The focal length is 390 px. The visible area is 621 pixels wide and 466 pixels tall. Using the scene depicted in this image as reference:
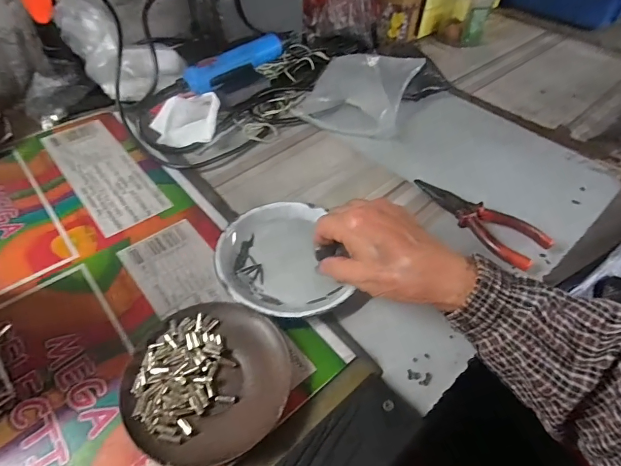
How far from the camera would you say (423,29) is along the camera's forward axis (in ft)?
2.44

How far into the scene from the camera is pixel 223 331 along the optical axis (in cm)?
30.8

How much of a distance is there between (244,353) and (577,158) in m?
0.49

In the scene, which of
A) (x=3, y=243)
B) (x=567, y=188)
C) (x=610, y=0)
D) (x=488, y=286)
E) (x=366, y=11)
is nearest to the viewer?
(x=488, y=286)

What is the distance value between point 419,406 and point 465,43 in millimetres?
694

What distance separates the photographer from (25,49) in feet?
1.66

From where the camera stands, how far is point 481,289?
25.5cm

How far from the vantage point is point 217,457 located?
0.24 meters

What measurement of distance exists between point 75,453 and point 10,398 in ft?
0.22

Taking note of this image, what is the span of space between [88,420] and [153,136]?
334 millimetres

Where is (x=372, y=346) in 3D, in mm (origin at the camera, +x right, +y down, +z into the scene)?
(50, 92, 319)

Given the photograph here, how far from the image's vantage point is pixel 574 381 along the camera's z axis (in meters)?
0.24

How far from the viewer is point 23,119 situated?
1.629 ft

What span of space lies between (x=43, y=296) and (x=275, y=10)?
52.5cm

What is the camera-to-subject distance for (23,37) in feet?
1.64

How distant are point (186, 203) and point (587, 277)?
48.2 centimetres

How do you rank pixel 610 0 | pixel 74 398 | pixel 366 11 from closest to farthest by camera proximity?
pixel 74 398, pixel 366 11, pixel 610 0

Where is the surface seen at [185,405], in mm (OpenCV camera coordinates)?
(-85, 118, 270)

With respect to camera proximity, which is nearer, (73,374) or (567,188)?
(73,374)

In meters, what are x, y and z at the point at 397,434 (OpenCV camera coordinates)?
(0.059, 0.136, 0.266)

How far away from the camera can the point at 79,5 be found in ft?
1.51

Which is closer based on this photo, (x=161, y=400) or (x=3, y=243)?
(x=161, y=400)

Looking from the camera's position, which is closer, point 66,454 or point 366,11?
point 66,454
